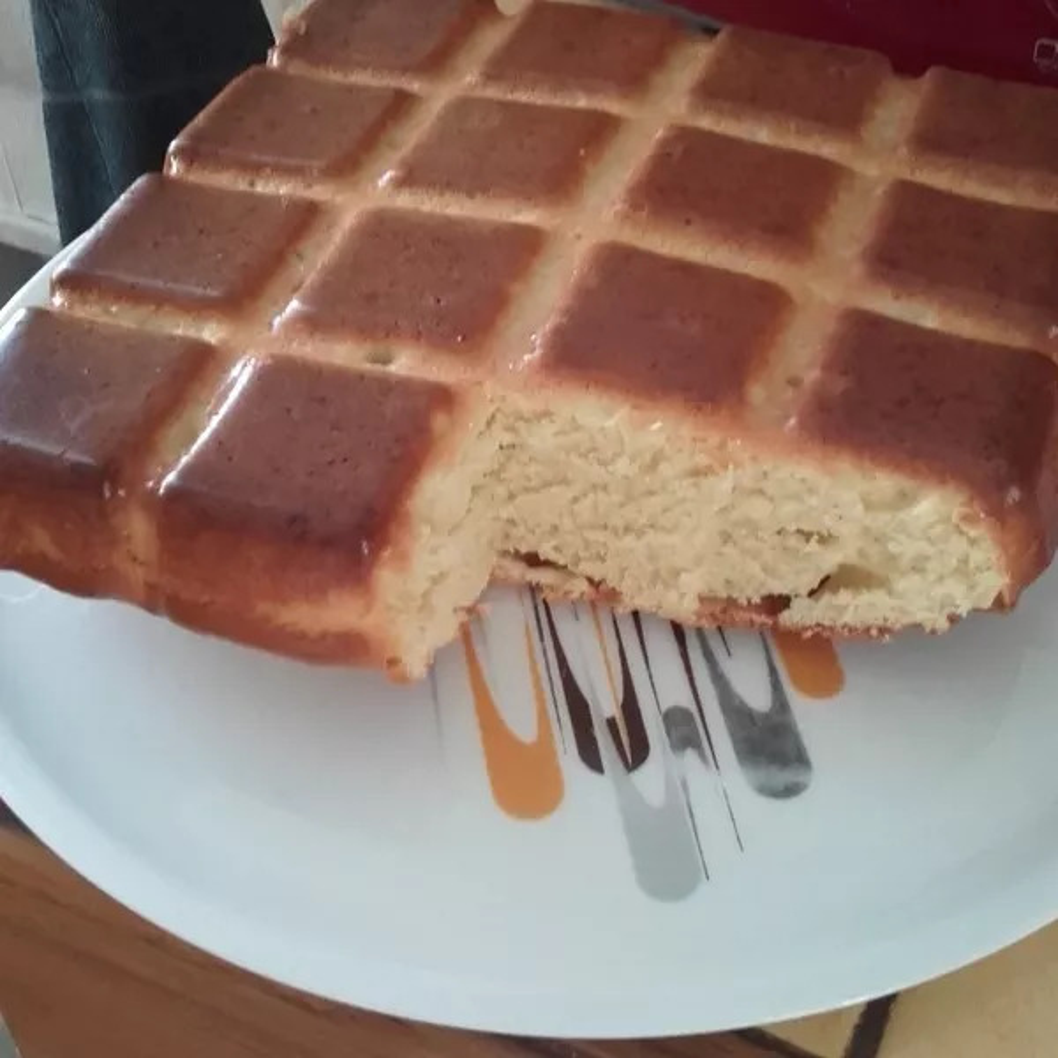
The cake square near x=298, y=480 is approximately 1.7 inches in width.
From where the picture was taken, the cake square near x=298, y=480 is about 15.1 inches away.
